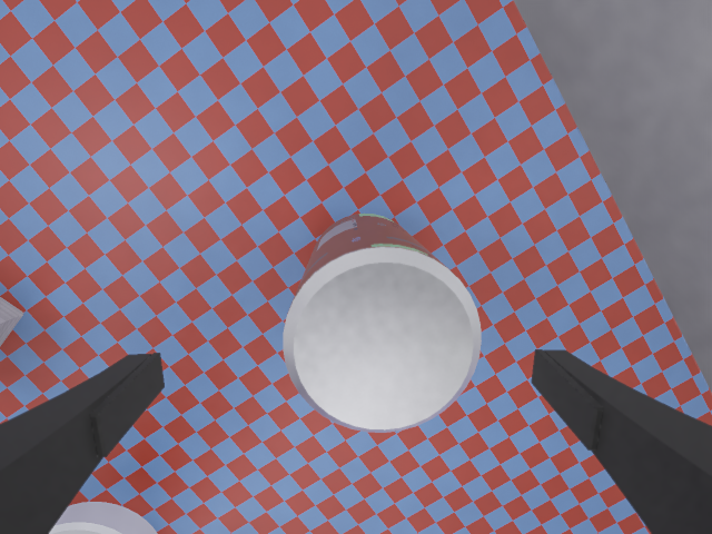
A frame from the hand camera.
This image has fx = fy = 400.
Input: Give me the depth of the can at [379, 328]. No need to be exact.
Output: ~5 inches
Input: Looking at this photo, is the surface at [251, 35] farther from the camera than the surface at [348, 357]? True or false?
Output: true
Input: How much distance separates the camera from the surface at [325, 220]? No need to be exact.
Output: ~9 inches
Input: Is the surface at [298, 475] or is the surface at [510, 215] the farther one from the camera?
Output: the surface at [298, 475]
Input: What's the range from the camera to the surface at [338, 211]? No need to be exact.
Output: ~9 inches
Input: Please tell me the depth of the surface at [151, 332] as seen from the camera. No need to be exact.
Output: ~10 inches
